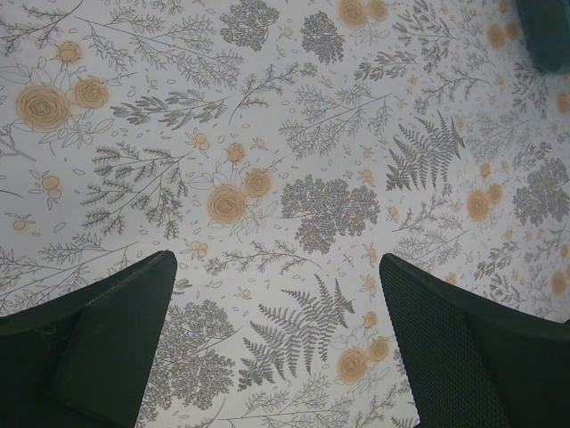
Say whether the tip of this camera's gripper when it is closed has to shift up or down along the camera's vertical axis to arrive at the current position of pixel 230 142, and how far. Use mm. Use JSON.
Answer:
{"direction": "up", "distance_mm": 96}

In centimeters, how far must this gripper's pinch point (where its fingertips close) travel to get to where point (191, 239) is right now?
21.1

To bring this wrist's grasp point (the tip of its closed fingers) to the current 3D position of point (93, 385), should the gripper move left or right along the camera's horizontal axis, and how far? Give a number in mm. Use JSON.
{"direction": "left", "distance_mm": 45}

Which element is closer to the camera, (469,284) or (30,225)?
(30,225)

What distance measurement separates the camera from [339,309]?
0.404m

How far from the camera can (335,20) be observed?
0.417 m

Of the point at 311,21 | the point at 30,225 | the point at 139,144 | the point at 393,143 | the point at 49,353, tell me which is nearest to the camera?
the point at 49,353

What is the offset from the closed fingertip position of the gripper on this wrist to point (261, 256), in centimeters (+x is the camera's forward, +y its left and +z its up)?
(22.1, 1.6, -2.3)

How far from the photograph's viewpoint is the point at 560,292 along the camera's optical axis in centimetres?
56.4

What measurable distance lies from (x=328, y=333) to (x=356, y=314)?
0.043 metres

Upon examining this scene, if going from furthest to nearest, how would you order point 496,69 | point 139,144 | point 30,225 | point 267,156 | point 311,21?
1. point 496,69
2. point 311,21
3. point 267,156
4. point 139,144
5. point 30,225

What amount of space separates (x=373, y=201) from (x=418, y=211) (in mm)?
72

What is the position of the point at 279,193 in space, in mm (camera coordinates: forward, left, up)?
(381, -1, 25)

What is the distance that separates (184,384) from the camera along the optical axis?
33.5cm

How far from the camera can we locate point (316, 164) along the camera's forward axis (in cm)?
40.0

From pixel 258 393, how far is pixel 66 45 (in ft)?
1.249

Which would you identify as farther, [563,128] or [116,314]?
[563,128]

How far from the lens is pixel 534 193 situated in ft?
1.799

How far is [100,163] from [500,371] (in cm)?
33.1

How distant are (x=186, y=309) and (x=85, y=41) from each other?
26.5 cm

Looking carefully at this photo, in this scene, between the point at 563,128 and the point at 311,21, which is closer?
the point at 311,21

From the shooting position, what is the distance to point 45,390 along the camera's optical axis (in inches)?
2.72

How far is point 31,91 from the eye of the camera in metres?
0.297

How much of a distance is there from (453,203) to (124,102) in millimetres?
426

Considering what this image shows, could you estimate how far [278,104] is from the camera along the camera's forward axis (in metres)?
0.385

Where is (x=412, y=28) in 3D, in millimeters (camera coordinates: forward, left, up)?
(464, -181, 254)

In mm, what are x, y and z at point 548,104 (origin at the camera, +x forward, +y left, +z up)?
(570, -447, 186)
